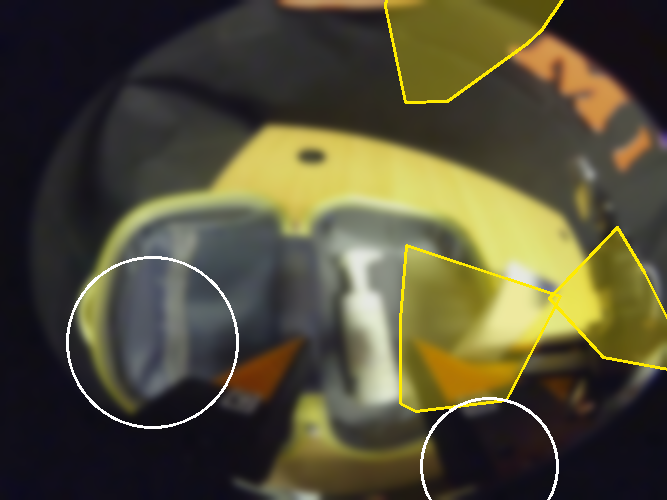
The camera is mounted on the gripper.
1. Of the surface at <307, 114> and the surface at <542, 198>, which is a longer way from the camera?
the surface at <542, 198>
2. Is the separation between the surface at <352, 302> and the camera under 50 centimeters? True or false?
true
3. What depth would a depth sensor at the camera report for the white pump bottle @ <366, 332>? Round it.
approx. 19 centimeters
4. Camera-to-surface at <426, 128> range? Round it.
approx. 41 centimeters
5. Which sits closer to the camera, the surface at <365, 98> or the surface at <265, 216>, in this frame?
the surface at <265, 216>
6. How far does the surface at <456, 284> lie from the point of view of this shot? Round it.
approx. 25 centimeters
